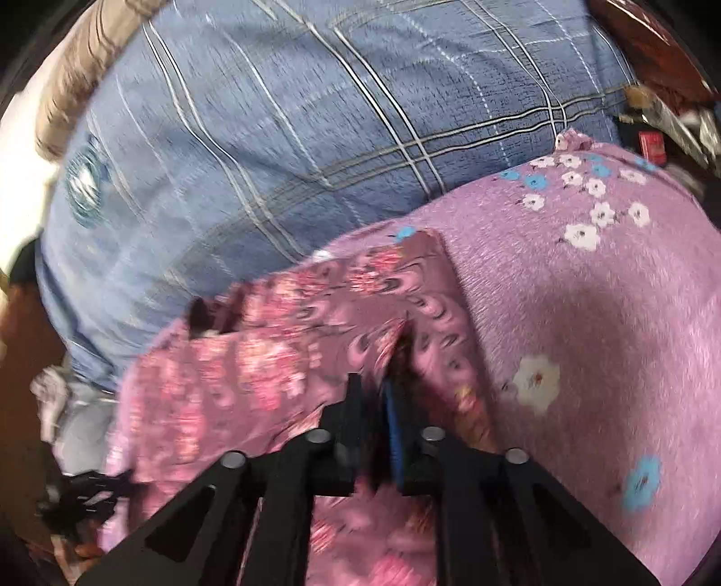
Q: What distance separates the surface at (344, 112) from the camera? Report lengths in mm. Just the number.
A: 186
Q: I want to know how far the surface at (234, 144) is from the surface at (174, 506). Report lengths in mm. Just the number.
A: 265
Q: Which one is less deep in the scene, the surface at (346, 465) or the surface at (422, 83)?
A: surface at (346, 465)
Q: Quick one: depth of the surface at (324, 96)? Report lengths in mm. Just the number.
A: 179
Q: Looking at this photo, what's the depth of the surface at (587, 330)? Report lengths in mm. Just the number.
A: 95
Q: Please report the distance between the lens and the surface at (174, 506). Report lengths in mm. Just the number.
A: 42
